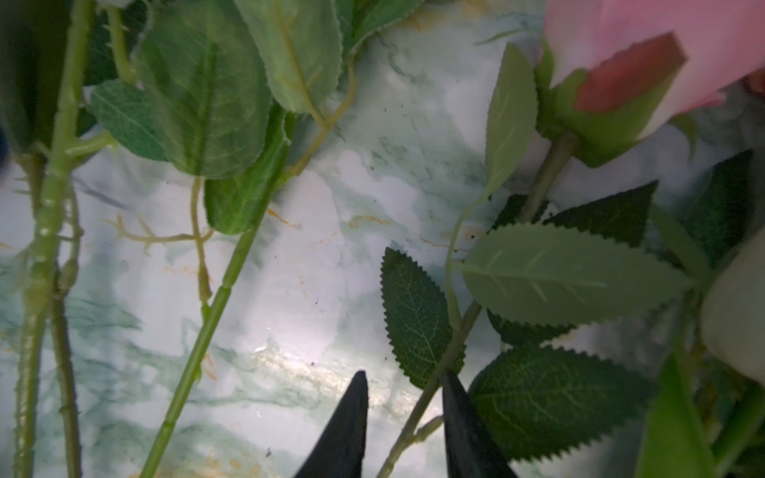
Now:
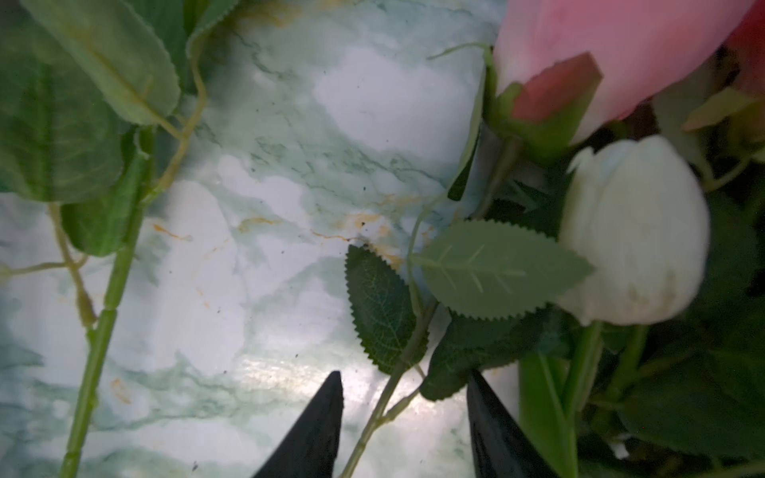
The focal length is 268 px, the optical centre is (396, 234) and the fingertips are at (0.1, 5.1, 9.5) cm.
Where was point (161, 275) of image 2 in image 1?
[266, 259]
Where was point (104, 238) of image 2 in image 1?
[235, 217]
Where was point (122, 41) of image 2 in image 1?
[314, 31]
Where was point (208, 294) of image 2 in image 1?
[308, 284]
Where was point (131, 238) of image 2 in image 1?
[257, 220]
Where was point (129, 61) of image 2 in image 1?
[310, 51]
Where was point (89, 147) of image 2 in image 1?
[235, 127]
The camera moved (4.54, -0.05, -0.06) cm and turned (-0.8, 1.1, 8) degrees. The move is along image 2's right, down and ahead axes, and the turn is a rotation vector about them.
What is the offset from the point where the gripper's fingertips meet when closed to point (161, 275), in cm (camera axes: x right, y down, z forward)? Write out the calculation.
Same point in image 1: (266, 259)
Lens distortion: small
Corrected for the turn = (266, 259) rotated by (0.8, -1.1, -8) degrees = (264, 274)
Shift in x = 264 - 161 = 103 px
Pixels from centre = 264 - 396 = -132 px
Depth = (focal length · move right - pixels from centre · move ahead) / shift = (268 · 4.54 - (-132) · (-0.06)) / 103 = (1216.72 - 7.92) / 103 = 1208.8 / 103 = 11.7 cm
Right of the camera ≈ -10.4 cm
Down from the camera ≈ 1.7 cm
Offset = (right, down, depth) - fingertips = (-10.4, 1.7, 11.7) - (0.1, 5.1, 9.5) = (-10.5, -3.4, 2.2) cm
Between the fingers? no
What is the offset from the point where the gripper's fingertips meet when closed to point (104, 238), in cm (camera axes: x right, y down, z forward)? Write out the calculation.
Same point in image 1: (235, 217)
Lens distortion: small
Corrected for the turn = (235, 217) rotated by (0.8, -1.1, -8) degrees = (227, 236)
Shift in x = 227 - 104 = 123 px
Pixels from centre = 227 - 396 = -169 px
Depth = (focal length · move right - pixels from centre · move ahead) / shift = (268 · 4.54 - (-169) · (-0.06)) / 123 = (1216.72 - 10.14) / 123 = 1206.58 / 123 = 9.8 cm
Right of the camera = (x - centre x) · depth / focal length = (104 - 396) · 9.8 / 268 = -10.7 cm
Down from the camera = (y - centre y) · depth / focal length = (238 - 234) · 9.8 / 268 = 0.1 cm
Offset = (right, down, depth) - fingertips = (-10.7, 0.1, 9.8) - (0.1, 5.1, 9.5) = (-10.8, -5.0, 0.3) cm
Between the fingers? no
